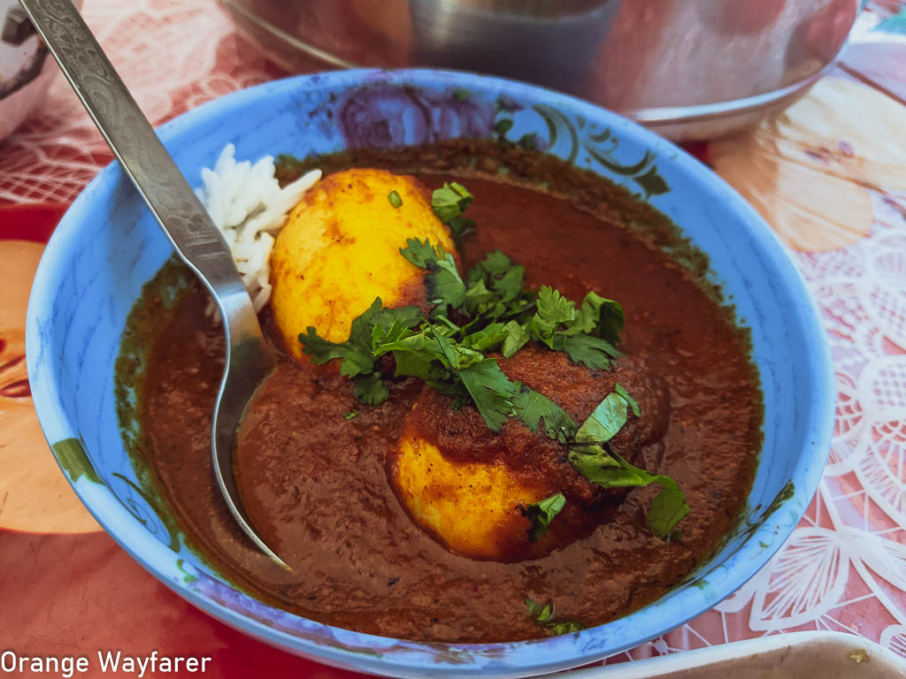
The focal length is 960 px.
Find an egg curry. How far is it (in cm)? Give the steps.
Position in the image: (465, 405)
Edge pixels: (144, 414), (760, 396)
Span in pixels = √((760 − 144)² + (414 − 396)²) = 616 px
Real span ≈ 12.8 cm
Depth = focal length × real span ÷ span in pixels = 960 × 12.8 ÷ 616 = 19.9 cm
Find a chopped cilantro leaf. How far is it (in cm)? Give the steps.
Position in the image: (620, 469)
Edge pixels: (590, 415), (680, 537)
Span in pixels = √((680 − 590)² + (537 − 415)²) = 152 px
Real span ≈ 2.9 cm
Depth = focal length × real span ÷ span in pixels = 960 × 2.9 ÷ 152 = 18.3 cm
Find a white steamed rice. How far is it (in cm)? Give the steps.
Position in the image: (249, 213)
Edge pixels: (231, 144), (258, 310)
Span in pixels = √((258 − 231)² + (310 − 144)²) = 168 px
Real span ≈ 4.1 cm
Depth = focal length × real span ÷ span in pixels = 960 × 4.1 ÷ 168 = 23.4 cm
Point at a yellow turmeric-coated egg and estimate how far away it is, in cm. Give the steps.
Position in the image: (349, 253)
Edge pixels: (276, 325), (419, 182)
Span in pixels = √((419 − 276)² + (325 − 182)²) = 202 px
Real span ≈ 4.5 cm
Depth = focal length × real span ÷ span in pixels = 960 × 4.5 ÷ 202 = 21.4 cm
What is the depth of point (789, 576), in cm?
20.4
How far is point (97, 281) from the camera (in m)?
0.204
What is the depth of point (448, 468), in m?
0.183
